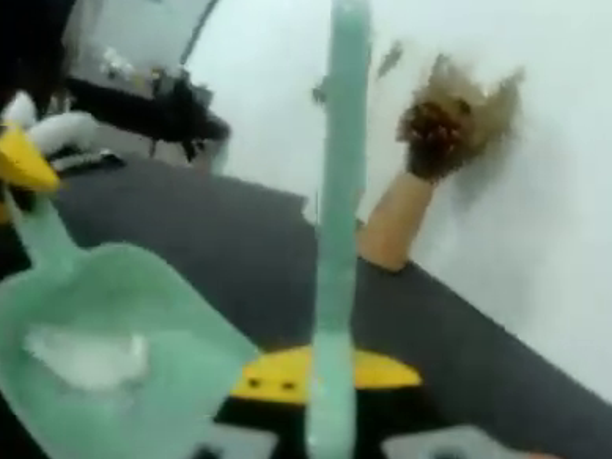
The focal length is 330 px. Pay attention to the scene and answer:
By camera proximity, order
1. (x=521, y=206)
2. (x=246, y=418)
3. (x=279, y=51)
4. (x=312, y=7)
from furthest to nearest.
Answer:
1. (x=279, y=51)
2. (x=312, y=7)
3. (x=521, y=206)
4. (x=246, y=418)

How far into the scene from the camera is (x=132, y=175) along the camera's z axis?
38.5 centimetres

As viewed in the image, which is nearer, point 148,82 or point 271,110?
point 271,110

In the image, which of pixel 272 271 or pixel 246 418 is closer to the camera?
pixel 246 418

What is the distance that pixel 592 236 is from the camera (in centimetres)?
34.2

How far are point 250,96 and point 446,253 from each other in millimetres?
943

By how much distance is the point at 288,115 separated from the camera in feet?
3.122

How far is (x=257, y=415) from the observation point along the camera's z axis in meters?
0.071

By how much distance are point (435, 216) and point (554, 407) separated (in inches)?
15.26

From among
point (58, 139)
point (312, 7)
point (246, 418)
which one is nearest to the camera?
point (246, 418)

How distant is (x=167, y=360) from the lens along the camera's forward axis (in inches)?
6.61

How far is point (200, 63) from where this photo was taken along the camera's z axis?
174.3cm

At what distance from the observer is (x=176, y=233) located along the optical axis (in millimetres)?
317

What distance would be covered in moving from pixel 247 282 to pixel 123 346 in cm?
14.8

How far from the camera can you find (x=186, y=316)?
0.609 ft

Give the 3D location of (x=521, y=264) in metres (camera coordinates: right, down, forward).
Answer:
(0.327, 0.064, 0.428)

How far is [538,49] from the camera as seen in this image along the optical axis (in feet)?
1.327

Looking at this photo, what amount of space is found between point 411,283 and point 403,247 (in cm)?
5.7

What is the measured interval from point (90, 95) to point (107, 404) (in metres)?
1.098

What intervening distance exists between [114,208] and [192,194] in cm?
14.2

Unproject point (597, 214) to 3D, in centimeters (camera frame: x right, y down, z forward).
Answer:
(41.5, -0.6, 33.8)

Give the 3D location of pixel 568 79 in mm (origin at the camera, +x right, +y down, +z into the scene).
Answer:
(426, -232, 367)

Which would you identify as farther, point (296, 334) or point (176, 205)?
point (176, 205)
